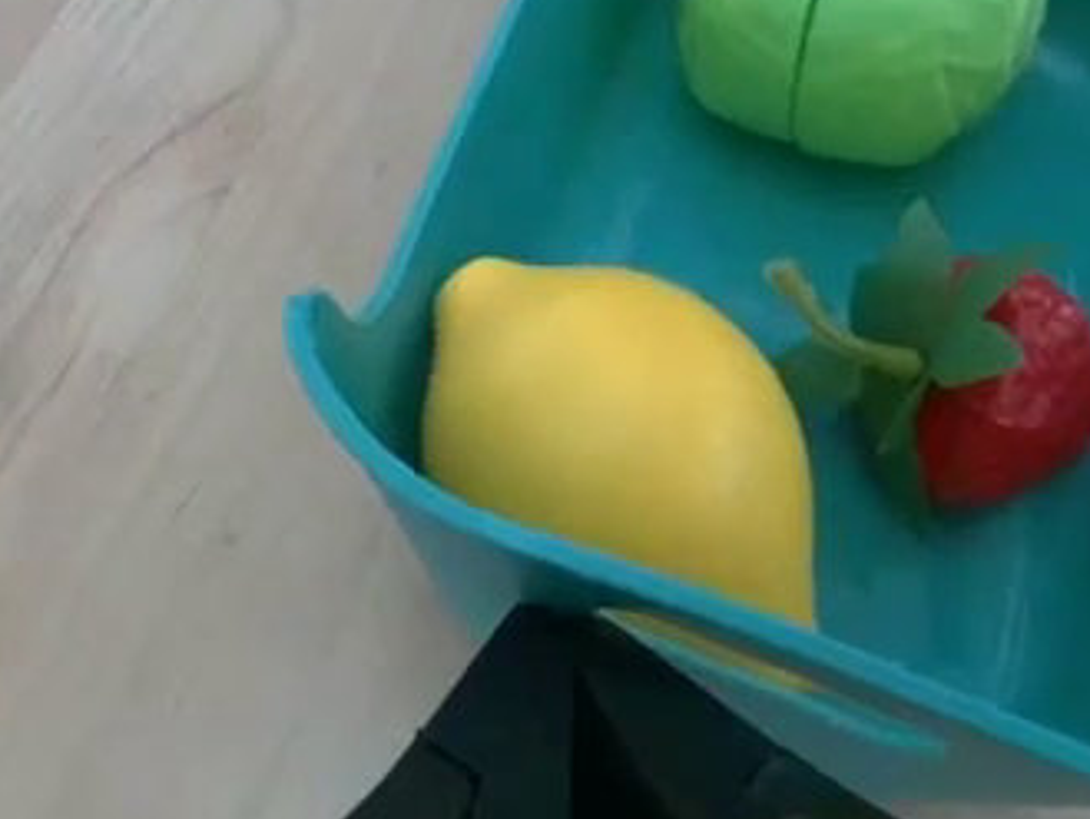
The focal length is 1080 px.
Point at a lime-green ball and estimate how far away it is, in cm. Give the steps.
Position in the image: (863, 11)
Opposite edges: (677, 19), (1045, 19)
Size in pixels = 1045 - 677 = 368 px
Real size ≈ 5.3 cm
Depth = focal length × real size / size in pixels = 1080 × 5.3 / 368 = 15.6 cm
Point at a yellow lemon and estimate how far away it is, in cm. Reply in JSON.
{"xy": [617, 452], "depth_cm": 11.3}
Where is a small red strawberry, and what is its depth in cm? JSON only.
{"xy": [1012, 399], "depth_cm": 13.6}
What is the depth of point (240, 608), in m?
0.151
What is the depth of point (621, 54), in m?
0.174
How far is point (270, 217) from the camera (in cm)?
17.9
